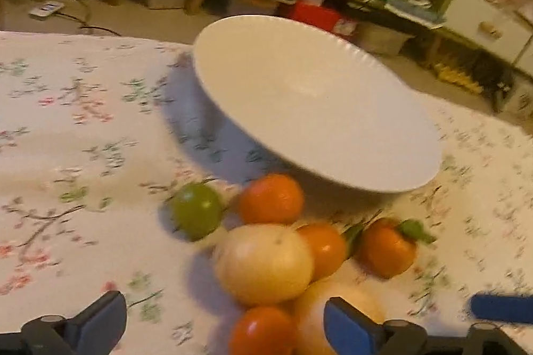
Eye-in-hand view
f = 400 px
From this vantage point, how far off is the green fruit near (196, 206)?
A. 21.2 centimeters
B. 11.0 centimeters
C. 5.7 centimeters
A

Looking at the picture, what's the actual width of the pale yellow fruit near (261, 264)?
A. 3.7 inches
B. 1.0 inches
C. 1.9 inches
C

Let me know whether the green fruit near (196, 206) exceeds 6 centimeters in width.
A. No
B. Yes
A

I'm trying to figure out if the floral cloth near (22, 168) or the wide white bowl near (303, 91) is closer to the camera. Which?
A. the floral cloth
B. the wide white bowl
A

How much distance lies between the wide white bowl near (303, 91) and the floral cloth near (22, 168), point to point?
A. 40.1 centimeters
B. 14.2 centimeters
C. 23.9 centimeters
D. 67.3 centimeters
C

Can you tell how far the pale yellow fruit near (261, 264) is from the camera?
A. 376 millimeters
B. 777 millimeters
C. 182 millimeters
C

